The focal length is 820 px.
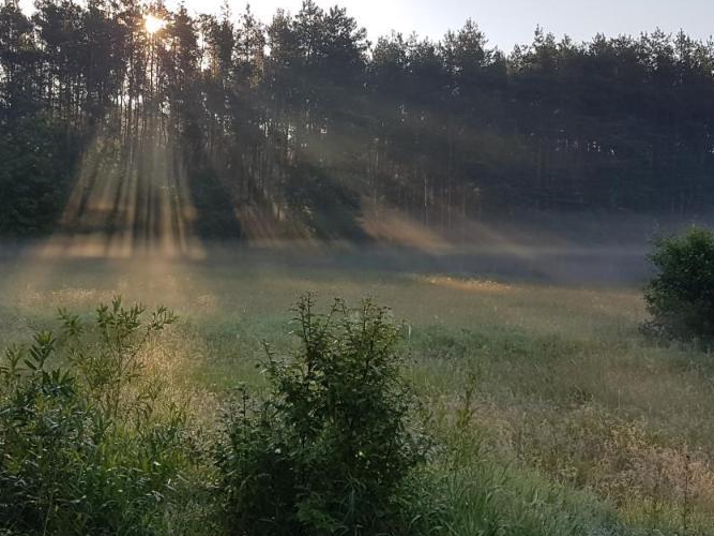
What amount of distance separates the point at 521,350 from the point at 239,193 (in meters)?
33.6

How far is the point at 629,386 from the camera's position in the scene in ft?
34.1

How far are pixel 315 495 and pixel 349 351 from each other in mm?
743

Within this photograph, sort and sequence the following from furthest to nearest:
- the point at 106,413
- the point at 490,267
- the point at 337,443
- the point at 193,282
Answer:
the point at 490,267
the point at 193,282
the point at 106,413
the point at 337,443

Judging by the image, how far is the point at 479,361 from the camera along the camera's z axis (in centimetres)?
1151

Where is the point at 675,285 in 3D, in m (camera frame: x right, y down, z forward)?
(5.79, 0.29, 16.07)

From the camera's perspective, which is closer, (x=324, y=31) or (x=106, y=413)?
(x=106, y=413)

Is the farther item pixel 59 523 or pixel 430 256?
pixel 430 256

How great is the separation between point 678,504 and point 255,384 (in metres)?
4.04

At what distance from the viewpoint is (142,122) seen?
46.0 m

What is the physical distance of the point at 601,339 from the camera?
15066 mm

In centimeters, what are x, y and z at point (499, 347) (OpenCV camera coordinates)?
(211, 119, 1294)

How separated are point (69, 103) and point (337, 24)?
16.5 m

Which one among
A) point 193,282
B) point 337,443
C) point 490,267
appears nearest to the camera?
point 337,443

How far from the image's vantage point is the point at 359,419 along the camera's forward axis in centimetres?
388

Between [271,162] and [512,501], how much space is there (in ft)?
143

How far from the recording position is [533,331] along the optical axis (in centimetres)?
1534

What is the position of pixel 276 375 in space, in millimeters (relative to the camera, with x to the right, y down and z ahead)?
(-401, 527, 4065)

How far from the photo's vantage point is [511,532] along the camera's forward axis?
407 cm

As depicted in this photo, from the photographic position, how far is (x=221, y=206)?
142 feet

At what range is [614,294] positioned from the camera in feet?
97.5

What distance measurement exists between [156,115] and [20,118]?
779 cm

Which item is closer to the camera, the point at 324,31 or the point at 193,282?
the point at 193,282
